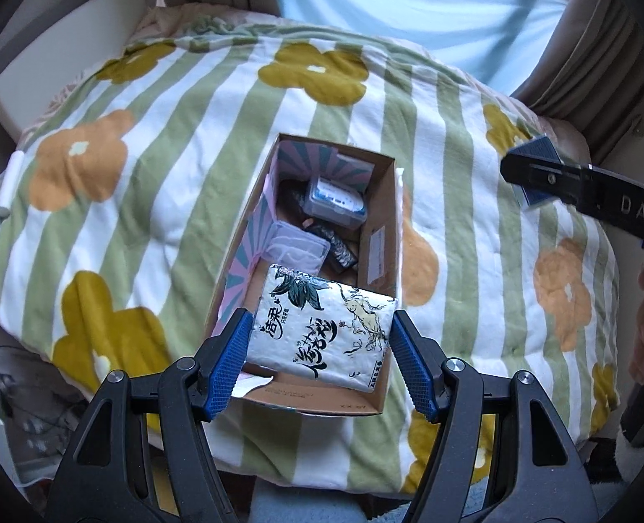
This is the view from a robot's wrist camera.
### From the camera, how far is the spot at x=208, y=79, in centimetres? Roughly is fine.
The depth of the spot at x=208, y=79 is 48 cm.

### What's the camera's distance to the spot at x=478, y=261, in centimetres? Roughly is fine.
Seen from the camera, the spot at x=478, y=261 lies at a depth of 43 cm.

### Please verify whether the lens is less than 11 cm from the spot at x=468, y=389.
Yes

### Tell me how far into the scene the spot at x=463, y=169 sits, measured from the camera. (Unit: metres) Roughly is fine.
From where the picture was taken, the spot at x=463, y=169 is about 0.47 m away.

